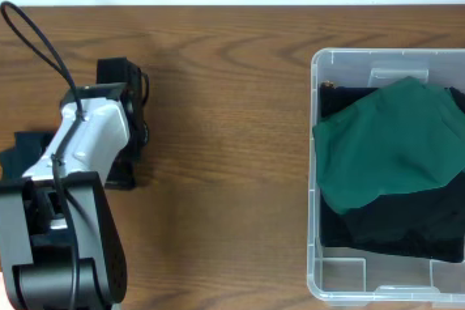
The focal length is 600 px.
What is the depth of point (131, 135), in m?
0.717
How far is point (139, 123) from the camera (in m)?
0.737
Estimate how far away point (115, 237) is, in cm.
57.0
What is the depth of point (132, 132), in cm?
72.5
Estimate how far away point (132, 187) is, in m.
0.902
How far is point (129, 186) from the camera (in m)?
0.900
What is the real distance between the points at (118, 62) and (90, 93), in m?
0.104
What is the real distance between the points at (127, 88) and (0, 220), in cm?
26.1
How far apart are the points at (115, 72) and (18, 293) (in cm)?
35.6
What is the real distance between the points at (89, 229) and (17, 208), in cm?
6.4
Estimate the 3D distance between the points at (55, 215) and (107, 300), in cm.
9.6
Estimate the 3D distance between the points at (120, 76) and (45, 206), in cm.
28.3
